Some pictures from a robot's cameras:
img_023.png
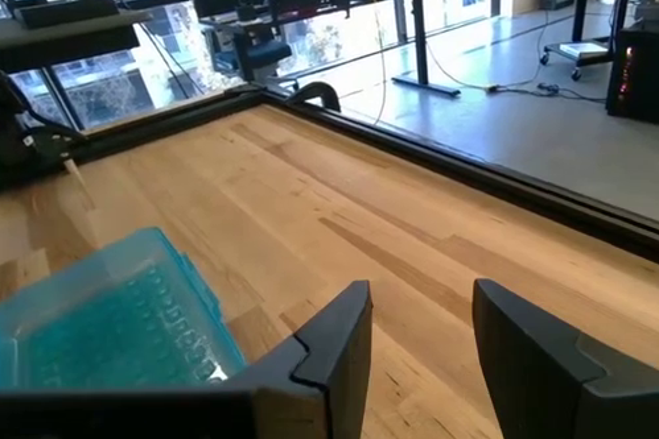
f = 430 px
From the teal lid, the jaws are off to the right as seen in the photo.
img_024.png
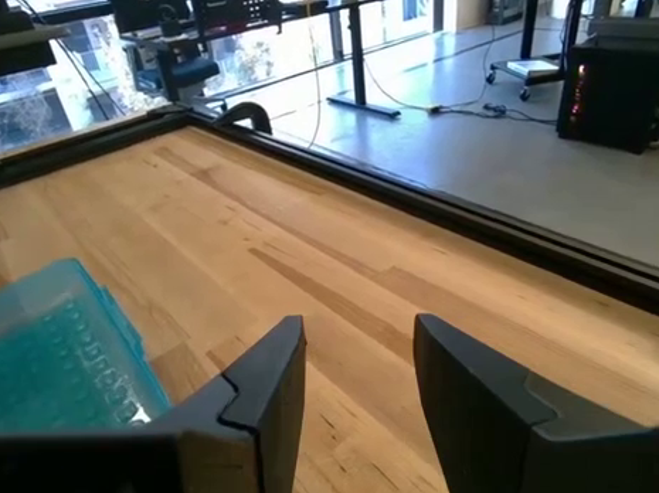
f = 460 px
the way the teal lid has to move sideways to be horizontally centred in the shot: right.
